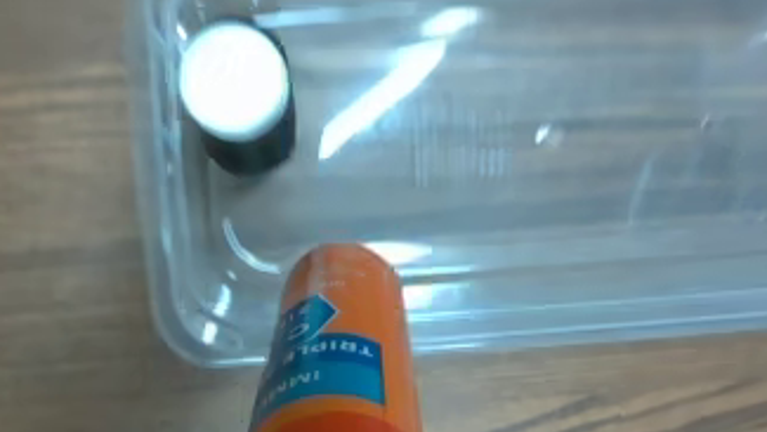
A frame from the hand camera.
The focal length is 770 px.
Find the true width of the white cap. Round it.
Roughly 3 centimeters.
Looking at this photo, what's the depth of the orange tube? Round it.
It's about 11 centimeters away.
